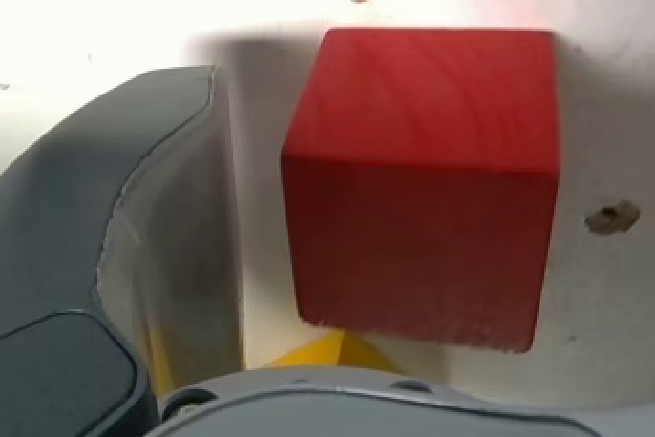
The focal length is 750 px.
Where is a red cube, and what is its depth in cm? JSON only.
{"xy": [424, 184], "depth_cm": 10.6}
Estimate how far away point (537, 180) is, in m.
0.10
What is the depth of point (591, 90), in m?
0.14
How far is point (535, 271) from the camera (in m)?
0.11
